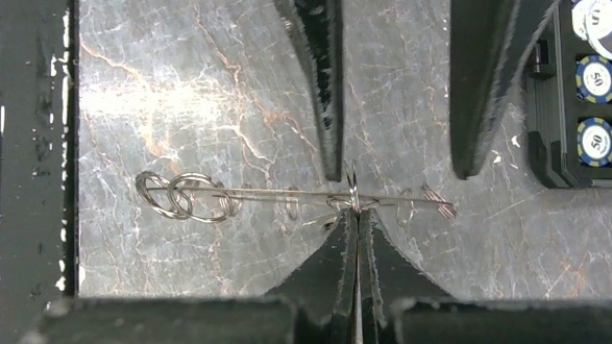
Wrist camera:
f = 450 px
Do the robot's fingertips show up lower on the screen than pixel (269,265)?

No

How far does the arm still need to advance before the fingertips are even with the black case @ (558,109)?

17.6 cm

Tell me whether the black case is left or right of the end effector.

Right

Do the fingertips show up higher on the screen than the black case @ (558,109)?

No

